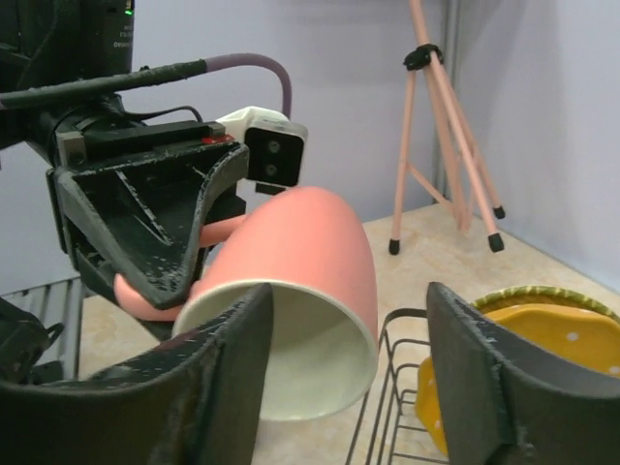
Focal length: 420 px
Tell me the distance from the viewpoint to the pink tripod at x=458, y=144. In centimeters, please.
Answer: 60.4 centimetres
